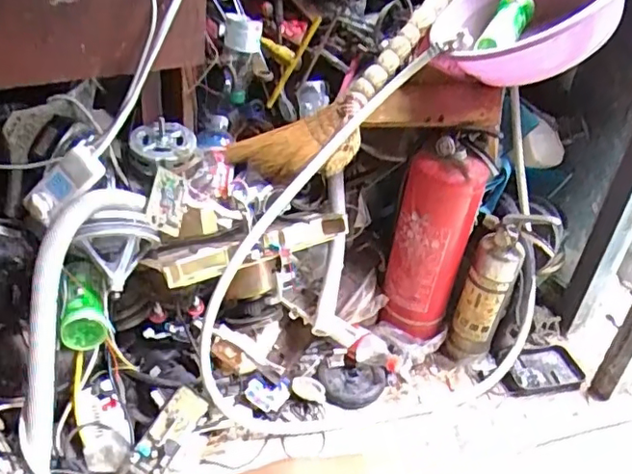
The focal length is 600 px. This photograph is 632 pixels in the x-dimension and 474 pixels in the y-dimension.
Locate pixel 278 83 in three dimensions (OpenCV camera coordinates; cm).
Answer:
(-7.1, -29.5, 114.4)

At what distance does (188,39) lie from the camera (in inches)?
33.44

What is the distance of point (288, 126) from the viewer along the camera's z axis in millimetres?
1143

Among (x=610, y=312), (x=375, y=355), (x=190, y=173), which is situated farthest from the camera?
(x=610, y=312)

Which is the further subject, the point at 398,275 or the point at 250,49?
the point at 398,275

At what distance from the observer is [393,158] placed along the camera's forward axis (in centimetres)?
122.2

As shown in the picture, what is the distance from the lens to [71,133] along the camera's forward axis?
3.124 feet

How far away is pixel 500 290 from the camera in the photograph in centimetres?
116.7

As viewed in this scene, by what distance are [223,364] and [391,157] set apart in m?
0.525

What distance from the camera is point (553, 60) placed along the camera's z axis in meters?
0.998

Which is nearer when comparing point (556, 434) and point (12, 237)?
point (12, 237)

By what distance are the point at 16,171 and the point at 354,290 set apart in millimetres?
644

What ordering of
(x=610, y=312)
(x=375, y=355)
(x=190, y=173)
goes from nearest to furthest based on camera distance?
(x=190, y=173), (x=375, y=355), (x=610, y=312)

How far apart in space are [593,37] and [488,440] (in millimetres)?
741

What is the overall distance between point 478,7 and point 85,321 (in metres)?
0.945

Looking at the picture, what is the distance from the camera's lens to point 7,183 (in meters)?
0.941

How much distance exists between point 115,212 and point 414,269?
0.589 metres

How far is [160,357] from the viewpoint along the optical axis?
1061 mm

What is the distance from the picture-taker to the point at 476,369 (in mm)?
1237

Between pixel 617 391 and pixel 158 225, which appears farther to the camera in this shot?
pixel 617 391

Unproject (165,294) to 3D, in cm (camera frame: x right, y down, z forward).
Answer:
(-25.7, 9.8, 101.6)

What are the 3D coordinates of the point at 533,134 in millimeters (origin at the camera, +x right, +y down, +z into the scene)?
(439, -207, 1204)

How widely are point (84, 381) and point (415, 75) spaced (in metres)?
0.780
